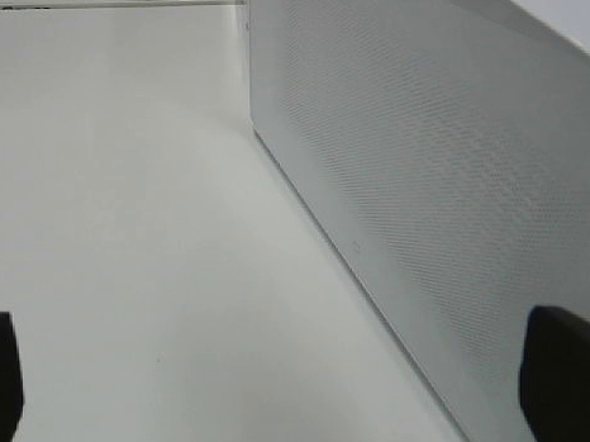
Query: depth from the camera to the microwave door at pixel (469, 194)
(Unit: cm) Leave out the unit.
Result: 27.3
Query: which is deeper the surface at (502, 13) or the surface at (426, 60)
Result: surface at (426, 60)
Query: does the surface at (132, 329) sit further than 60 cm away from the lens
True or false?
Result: false
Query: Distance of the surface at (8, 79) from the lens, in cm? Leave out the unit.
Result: 56.6
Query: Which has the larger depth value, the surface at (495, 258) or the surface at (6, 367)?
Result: surface at (495, 258)
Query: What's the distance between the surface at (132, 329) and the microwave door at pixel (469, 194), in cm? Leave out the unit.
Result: 23.4
